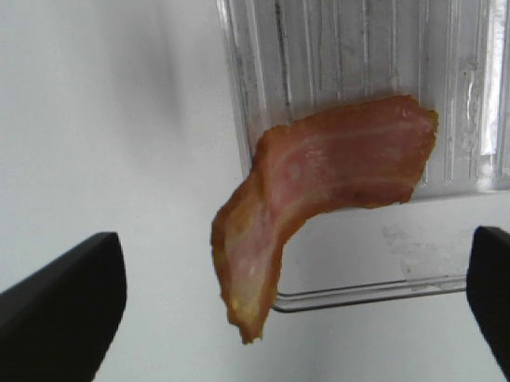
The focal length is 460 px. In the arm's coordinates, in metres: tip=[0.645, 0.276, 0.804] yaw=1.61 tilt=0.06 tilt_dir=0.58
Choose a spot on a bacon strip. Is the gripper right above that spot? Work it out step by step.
Bacon strip: at (316, 180)
Going straight down, the gripper lands at: (288, 162)
Offset right in the picture ≈ 0.013 m
Offset up in the picture ≈ -0.012 m
Picture right, in the arm's axes = (cos(yaw), sin(yaw)) = (cos(1.61), sin(1.61)) = (-0.039, 0.999)
Picture up, in the arm's axes = (-sin(yaw), cos(yaw)) = (-0.999, -0.039)
Move = offset right × picture right + offset up × picture up = 0.013 × (-0.039, 0.999) + (-0.012) × (-0.999, -0.039) = (0.011, 0.013) m
New position = tip + move = (0.645, 0.276) + (0.011, 0.013) = (0.656, 0.289) m
Length of the move = √(0.011² + 0.013²) = 0.017 m
Lined up (within 0.02 m)? 0.017 < 0.02, so yes
